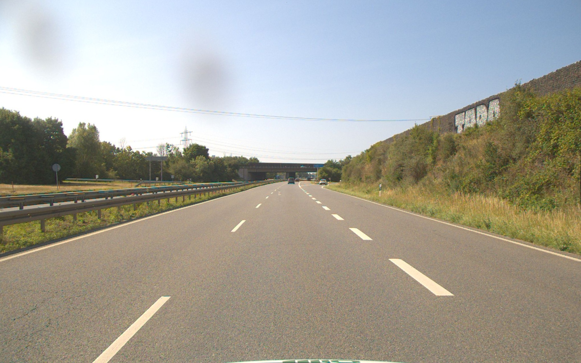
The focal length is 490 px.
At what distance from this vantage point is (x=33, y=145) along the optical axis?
74198 millimetres

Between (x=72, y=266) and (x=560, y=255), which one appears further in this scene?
(x=560, y=255)

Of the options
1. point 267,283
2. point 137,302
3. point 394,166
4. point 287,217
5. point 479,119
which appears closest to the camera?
point 137,302

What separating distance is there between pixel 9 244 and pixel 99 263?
3.33 meters

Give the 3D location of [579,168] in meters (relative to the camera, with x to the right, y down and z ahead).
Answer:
(10.80, -0.37, 18.57)

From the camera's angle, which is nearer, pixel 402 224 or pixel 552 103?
pixel 402 224

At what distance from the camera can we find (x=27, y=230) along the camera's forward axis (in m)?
12.8

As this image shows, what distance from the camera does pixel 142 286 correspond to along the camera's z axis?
22.1 feet

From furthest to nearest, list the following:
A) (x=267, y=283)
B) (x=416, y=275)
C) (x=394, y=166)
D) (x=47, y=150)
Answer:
(x=47, y=150)
(x=394, y=166)
(x=416, y=275)
(x=267, y=283)

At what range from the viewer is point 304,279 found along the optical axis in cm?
741

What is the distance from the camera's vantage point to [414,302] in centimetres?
603

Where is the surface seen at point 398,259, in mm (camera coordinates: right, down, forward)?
(1975, 1485, 9368)

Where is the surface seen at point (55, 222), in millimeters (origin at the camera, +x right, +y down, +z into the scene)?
(-7522, 1302, 15303)

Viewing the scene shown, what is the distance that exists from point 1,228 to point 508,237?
12696 millimetres

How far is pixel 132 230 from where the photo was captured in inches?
545

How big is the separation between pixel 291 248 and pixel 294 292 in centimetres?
404

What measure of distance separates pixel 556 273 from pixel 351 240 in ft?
16.5

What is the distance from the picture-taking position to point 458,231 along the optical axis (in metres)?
14.9

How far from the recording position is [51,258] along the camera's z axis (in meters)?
8.97

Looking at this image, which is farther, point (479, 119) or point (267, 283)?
point (479, 119)

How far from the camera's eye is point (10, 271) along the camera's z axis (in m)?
7.82

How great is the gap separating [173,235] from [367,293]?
7.35 m

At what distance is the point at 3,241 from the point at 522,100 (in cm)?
2358
